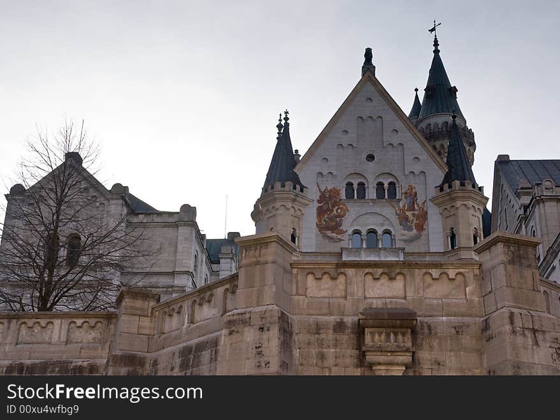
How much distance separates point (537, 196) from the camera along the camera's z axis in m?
46.7

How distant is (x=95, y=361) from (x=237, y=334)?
3972 millimetres

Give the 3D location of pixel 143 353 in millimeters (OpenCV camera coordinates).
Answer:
(-2822, 2953, 16048)

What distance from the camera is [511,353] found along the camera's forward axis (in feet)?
42.9

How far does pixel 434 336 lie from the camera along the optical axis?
14069mm

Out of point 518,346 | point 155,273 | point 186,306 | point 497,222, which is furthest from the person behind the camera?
point 497,222

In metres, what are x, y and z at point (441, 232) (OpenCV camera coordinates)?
(9.32, 1.28, 44.84)

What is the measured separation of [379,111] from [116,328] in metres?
35.1

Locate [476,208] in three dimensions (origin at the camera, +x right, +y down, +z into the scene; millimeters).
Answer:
(11275, -73, 44745)

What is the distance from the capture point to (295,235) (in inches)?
1751

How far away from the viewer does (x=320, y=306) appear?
14.5m

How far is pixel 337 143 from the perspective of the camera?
4784 cm

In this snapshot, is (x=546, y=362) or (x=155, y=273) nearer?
(x=546, y=362)

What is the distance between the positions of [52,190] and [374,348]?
50.2ft

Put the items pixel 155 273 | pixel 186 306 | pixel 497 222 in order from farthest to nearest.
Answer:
1. pixel 497 222
2. pixel 155 273
3. pixel 186 306

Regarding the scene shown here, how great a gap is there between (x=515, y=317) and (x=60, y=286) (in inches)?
633

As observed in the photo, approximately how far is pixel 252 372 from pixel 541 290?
5.45 m

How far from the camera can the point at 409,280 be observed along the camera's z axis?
14546 millimetres

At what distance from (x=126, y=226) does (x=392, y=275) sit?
38.8m

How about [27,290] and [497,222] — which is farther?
[497,222]

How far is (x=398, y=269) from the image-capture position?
14640 millimetres

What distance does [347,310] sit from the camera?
1435 centimetres

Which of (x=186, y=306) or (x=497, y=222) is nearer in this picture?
(x=186, y=306)
